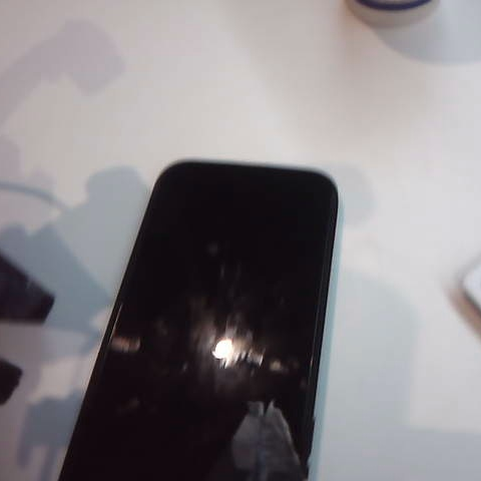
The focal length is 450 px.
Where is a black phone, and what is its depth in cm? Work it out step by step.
Location: (200, 395)
Edges: (111, 317), (320, 340)
Apparent span = √((320 - 111)² + (340 - 317)²) = 210 px
Real span ≈ 8.0 cm
Distance = focal length × real span / apparent span = 450 × 8.0 / 210 = 17.1 cm
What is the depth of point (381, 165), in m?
0.203
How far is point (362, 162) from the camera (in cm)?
20.5
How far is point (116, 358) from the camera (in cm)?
16.7
